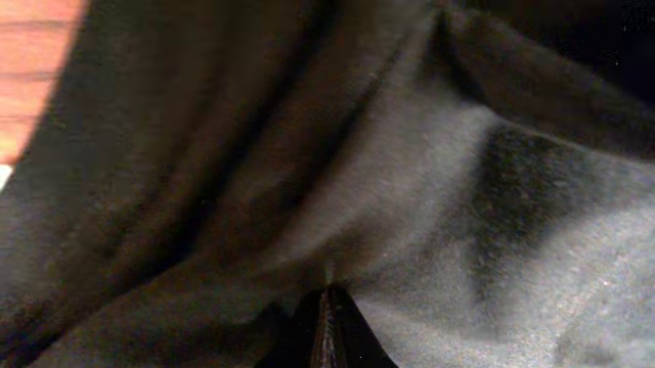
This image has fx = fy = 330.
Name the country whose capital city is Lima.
Peru
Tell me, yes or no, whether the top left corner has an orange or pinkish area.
Yes, there is an orange-pink area in the top left corner.
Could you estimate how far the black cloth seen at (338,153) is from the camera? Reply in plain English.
The black cloth seen at (338,153) appears at a camera distance of 8.0 centimetres.
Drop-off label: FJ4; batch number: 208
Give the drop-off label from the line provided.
The drop-off label is FJ4.
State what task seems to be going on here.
The gripper seems to be handling or reaching for a piece of fabric, though the exact task isn't clear.
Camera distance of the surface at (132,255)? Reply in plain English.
The camera sees the surface at (132,255) at a depth of 8.8 centimetres.
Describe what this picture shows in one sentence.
A close, blurry view of rumpled dark grey fabric, with a dark pointed shape at the bottom edge and a patch of orange-pink surface in the top left corner.
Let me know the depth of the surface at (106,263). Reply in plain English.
Relative to the camera, the surface at (106,263) sits at a depth of 8.8 centimetres.
